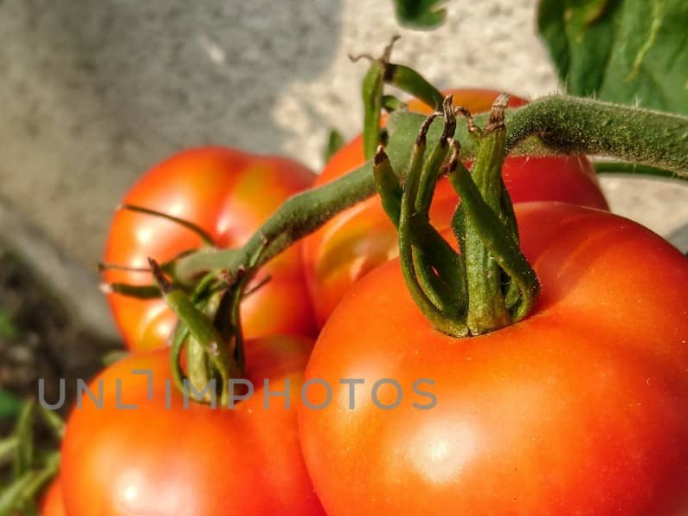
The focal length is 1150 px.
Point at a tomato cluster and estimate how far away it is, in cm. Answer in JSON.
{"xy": [386, 422], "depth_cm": 19.6}
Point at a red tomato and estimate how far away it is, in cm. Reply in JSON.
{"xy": [532, 423], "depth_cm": 18.6}
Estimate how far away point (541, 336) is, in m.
0.19
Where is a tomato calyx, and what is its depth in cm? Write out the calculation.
Position in the image: (474, 228)
Endpoints: (444, 100), (480, 333)
Apparent size = √((480 − 444)² + (333 − 100)²) = 236 px
True size ≈ 3.8 cm
Depth = focal length × true size ÷ apparent size = 1150 × 3.8 ÷ 236 = 18.5 cm
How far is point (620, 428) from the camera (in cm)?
18.5
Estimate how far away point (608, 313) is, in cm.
19.1
